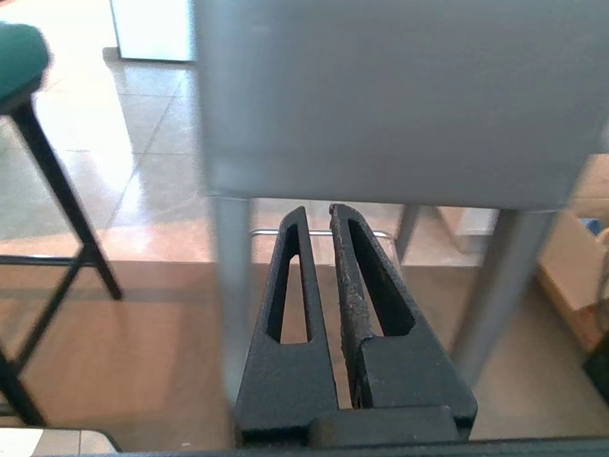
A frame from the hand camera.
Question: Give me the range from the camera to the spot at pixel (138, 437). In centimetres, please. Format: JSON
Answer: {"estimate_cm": 71.7}

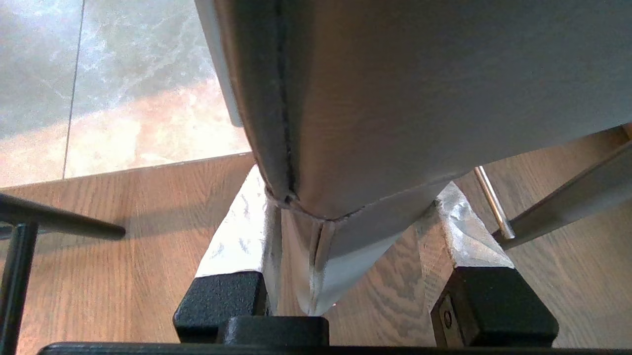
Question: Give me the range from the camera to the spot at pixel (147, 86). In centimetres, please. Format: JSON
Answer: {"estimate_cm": 69.7}

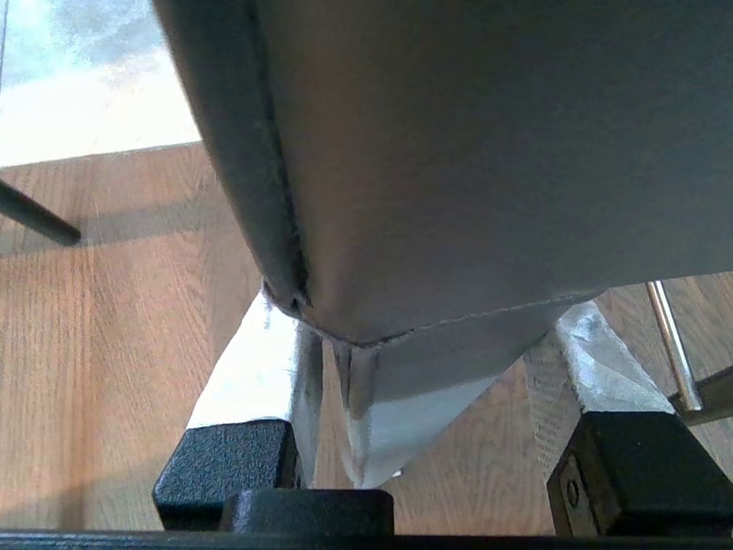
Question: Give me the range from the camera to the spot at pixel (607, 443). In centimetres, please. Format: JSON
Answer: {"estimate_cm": 7.4}

